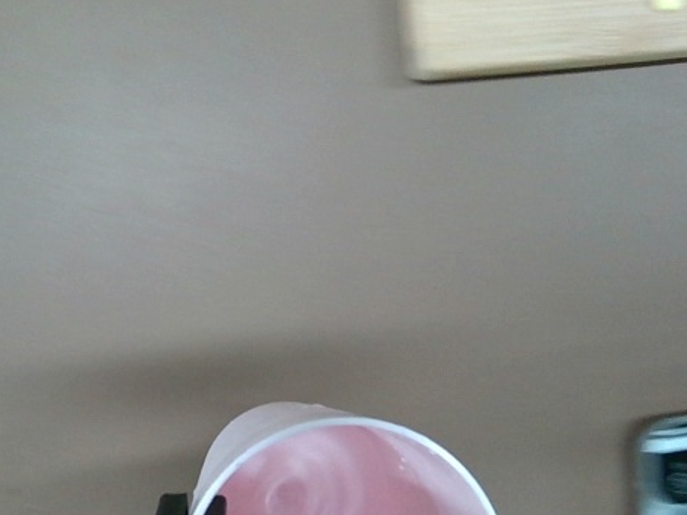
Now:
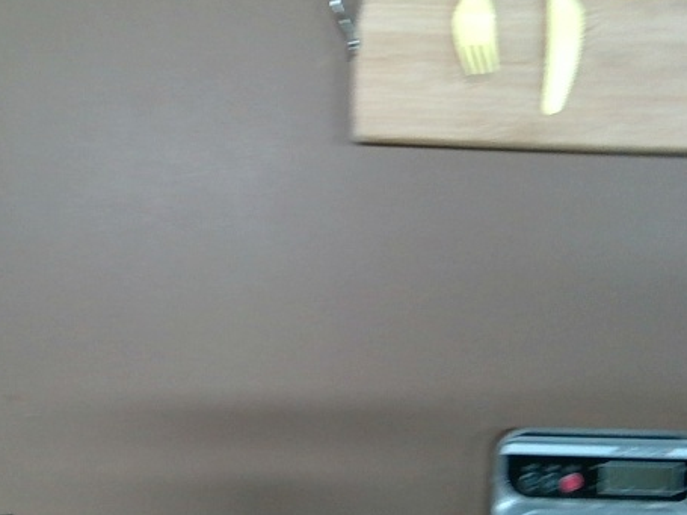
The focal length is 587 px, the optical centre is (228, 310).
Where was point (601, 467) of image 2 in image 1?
out of view
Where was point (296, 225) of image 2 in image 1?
[355, 203]
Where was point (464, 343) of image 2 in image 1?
[580, 323]
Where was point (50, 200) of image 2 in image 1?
[18, 214]
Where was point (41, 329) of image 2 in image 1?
[34, 392]
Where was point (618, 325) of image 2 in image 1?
out of view
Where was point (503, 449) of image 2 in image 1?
[646, 446]
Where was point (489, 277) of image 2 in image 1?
[603, 234]
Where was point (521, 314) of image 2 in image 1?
[645, 276]
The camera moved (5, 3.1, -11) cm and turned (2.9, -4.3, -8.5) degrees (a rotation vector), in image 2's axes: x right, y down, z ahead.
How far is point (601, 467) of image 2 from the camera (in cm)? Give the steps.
In image 1: out of view, so can't triangulate
Estimated depth ≈ 40.8 cm
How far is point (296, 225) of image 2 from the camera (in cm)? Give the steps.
In image 1: (355, 203)
Lens distortion: small
Without the rotation = (355, 203) rotated by (-2.9, 4.3, 8.5) degrees = (413, 255)
Parallax in x = 413 − 296 = 117 px
Pixels from centre = 413 − 228 = 185 px
Depth = (focal length × move right − pixels from centre × move ahead) / parallax = (587 × 5 − 185 × (-11)) / 117 = (2935 − (-2035)) / 117 = 4970 / 117 = 42.5 cm
